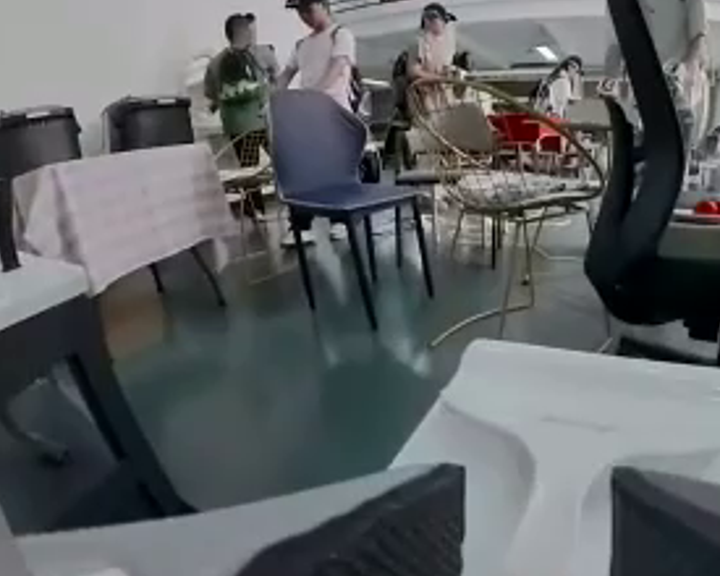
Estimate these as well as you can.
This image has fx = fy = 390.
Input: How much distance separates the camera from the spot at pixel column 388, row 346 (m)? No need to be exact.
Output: Somewhere near 1.30 metres.
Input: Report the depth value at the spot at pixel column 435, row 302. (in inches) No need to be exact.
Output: Roughly 61 inches.
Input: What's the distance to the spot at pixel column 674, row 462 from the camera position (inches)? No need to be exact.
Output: Maybe 6 inches.
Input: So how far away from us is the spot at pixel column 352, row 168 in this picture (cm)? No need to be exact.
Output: Roughly 168 centimetres.
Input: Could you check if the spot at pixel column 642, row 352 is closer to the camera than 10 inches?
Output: no
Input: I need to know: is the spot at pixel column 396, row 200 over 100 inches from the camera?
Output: no
